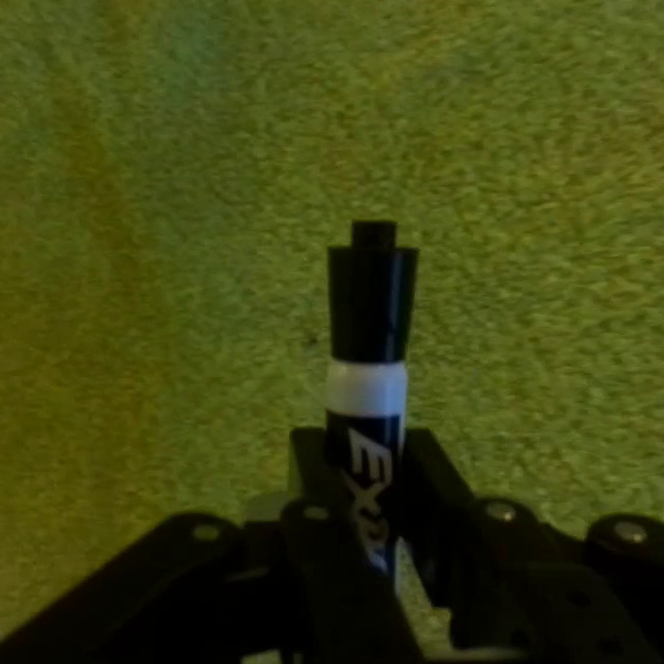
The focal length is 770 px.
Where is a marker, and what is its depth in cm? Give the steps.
Position in the image: (373, 267)
Endpoints: (326, 400), (405, 405)
Size in the image = sqrt((405 - 326)^2 + (405 - 400)^2) = 79 px
Physical size: about 1.6 cm
Distance = focal length * physical size / size in the image = 770 * 1.6 / 79 = 15.6 cm
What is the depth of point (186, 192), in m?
0.20
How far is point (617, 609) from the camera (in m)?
0.10
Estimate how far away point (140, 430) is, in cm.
22.0
